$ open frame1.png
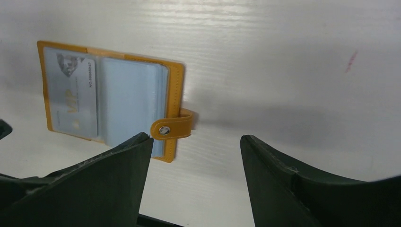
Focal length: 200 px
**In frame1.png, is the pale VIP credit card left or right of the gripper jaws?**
left

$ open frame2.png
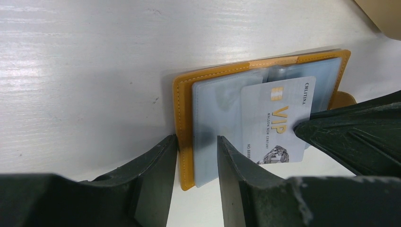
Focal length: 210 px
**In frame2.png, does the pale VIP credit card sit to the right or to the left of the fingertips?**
right

